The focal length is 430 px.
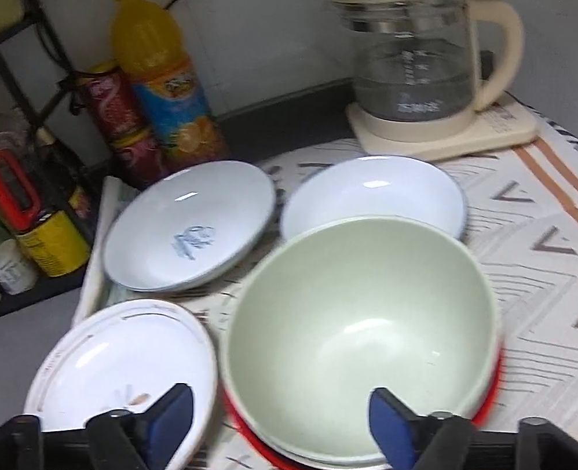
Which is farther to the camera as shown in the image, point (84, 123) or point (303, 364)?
point (84, 123)

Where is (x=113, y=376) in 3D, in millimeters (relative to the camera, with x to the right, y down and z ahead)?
(-165, 129, 363)

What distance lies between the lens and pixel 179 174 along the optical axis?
1.763 ft

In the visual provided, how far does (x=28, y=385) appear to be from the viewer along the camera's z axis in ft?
1.307

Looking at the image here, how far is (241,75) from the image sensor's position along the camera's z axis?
0.587 meters

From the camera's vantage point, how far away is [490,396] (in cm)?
19.9

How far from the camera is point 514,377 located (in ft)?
0.911

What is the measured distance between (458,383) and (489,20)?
402 mm

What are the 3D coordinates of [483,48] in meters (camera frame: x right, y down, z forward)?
(0.309, -0.307, 0.596)

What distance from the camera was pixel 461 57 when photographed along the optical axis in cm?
41.9

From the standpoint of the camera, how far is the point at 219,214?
1.648 feet

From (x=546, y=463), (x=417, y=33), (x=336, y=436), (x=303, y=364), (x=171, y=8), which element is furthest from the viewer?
(x=171, y=8)

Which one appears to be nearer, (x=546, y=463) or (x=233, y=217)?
(x=546, y=463)

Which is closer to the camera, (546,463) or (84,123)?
(546,463)

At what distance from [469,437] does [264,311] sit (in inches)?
7.87

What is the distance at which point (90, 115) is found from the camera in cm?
54.0

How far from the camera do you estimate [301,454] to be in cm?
18.3

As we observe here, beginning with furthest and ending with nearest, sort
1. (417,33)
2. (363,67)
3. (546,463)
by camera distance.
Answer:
1. (363,67)
2. (417,33)
3. (546,463)

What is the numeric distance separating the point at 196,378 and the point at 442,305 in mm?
205

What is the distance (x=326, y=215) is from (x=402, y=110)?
147 millimetres

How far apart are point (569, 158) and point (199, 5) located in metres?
0.502

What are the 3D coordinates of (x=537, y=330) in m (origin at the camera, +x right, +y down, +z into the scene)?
(0.200, 0.071, 0.298)

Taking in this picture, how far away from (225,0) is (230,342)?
1.536ft
